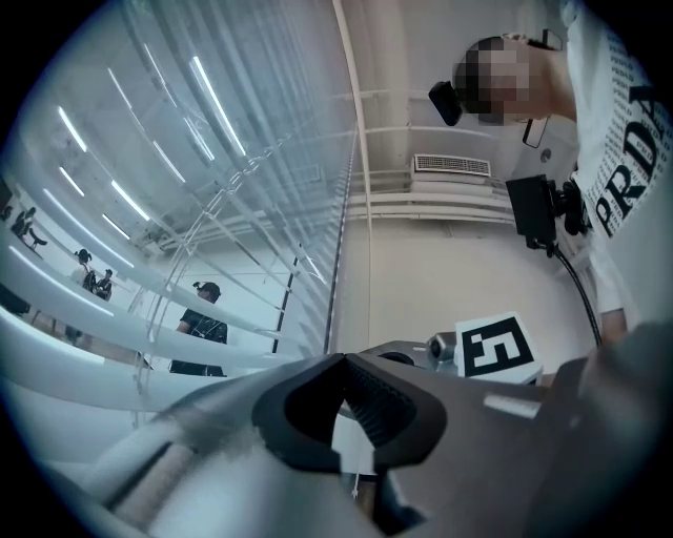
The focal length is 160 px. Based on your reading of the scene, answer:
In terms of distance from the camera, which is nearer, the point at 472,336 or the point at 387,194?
the point at 472,336

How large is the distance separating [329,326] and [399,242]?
171.4 cm

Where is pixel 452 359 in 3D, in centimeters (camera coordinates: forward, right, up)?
(11.6, 10.5, -8.3)

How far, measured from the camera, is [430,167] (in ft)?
4.05

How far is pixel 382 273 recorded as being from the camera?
1.53m

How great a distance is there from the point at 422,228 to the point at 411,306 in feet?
3.33

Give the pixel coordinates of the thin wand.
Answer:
[369,252]

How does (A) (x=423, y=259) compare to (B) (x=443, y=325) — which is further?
(A) (x=423, y=259)

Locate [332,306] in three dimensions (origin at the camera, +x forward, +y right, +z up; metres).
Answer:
(0.193, -0.008, -0.045)

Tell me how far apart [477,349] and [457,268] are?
1808 mm

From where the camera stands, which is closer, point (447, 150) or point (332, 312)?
point (332, 312)

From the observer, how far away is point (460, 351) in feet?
0.36

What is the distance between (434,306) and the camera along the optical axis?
1323mm

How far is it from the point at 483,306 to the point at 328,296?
183.3cm

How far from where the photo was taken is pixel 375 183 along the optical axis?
5.485 feet

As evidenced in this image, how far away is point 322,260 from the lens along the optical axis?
229 millimetres

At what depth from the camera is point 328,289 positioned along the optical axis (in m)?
0.20

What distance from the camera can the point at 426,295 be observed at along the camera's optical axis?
1379 mm
